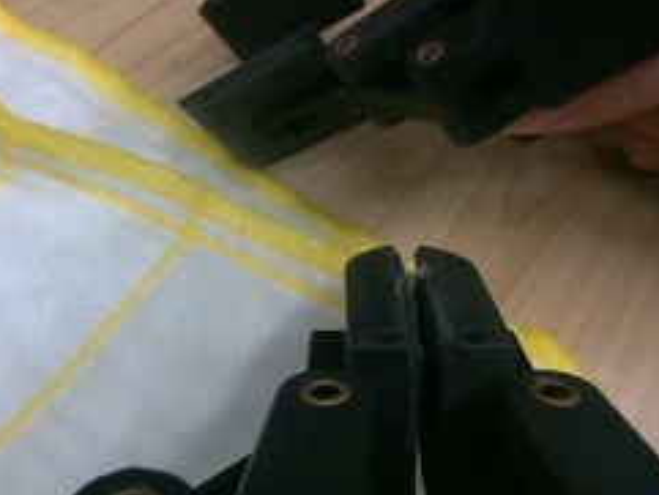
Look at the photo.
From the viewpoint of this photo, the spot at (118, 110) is 16.6 cm away.
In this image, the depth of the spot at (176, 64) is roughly 18.1 cm.
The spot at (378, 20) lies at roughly 11.6 cm from the camera.
